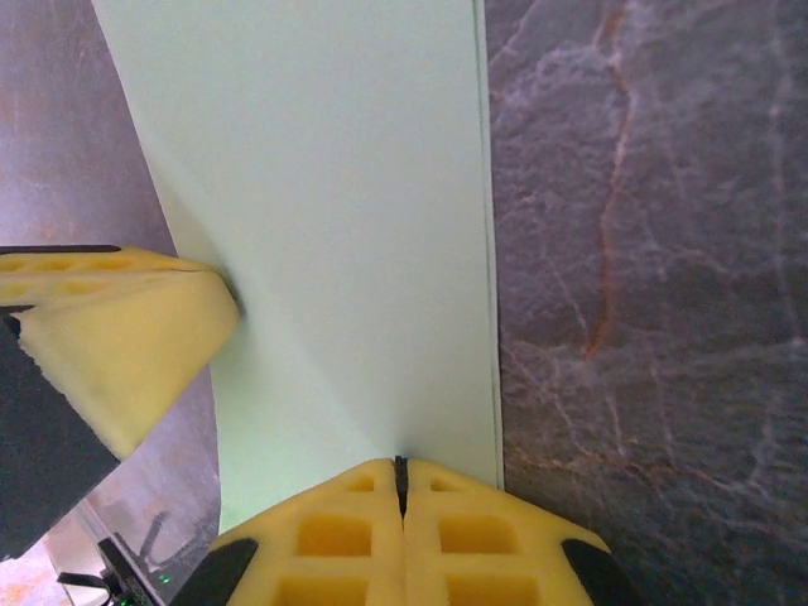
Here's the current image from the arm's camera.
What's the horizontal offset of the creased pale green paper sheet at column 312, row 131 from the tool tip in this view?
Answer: 16 mm left
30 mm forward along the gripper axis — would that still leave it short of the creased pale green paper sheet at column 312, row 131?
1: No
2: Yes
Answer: 1
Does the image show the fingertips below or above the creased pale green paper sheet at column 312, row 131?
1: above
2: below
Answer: 2
